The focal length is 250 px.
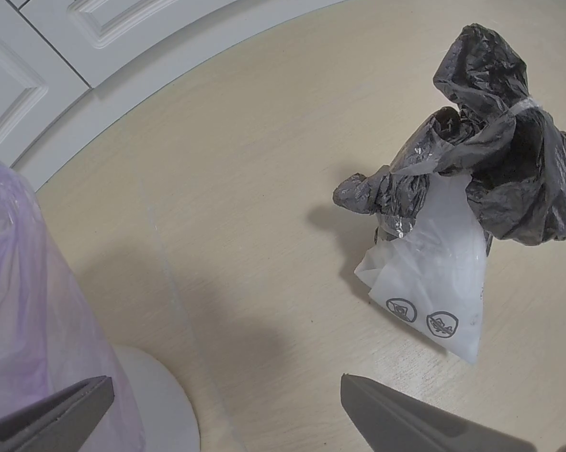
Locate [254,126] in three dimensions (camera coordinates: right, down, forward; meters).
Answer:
(-0.032, -0.130, 0.316)

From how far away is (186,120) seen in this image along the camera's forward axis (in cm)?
34.5

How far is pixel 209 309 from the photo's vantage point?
0.225 metres

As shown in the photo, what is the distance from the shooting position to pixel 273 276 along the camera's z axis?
0.232 m

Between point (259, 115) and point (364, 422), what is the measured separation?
33.6cm

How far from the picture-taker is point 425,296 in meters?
0.158

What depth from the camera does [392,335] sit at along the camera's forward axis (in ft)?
0.649

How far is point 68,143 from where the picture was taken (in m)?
0.349

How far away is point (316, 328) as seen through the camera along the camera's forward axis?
20.8cm

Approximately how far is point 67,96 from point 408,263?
509 mm

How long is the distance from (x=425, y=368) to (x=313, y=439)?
11.1 cm

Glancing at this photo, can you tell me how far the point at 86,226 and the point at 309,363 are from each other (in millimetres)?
348

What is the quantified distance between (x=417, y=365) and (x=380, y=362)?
1.27 inches

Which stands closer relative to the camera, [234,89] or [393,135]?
[393,135]

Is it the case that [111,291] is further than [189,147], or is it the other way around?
[189,147]

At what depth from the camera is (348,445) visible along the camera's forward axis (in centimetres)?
16.1

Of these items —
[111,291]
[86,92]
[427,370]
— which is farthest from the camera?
[86,92]

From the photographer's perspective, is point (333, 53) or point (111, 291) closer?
point (111, 291)

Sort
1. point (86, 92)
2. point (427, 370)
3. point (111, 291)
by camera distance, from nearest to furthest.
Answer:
1. point (427, 370)
2. point (111, 291)
3. point (86, 92)

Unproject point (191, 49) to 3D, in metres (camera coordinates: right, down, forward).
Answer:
(-0.143, -0.320, 0.375)

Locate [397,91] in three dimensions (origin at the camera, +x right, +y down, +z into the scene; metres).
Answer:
(0.156, -0.176, 0.308)

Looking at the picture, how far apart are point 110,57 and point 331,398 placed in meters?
0.531

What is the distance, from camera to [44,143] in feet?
1.032
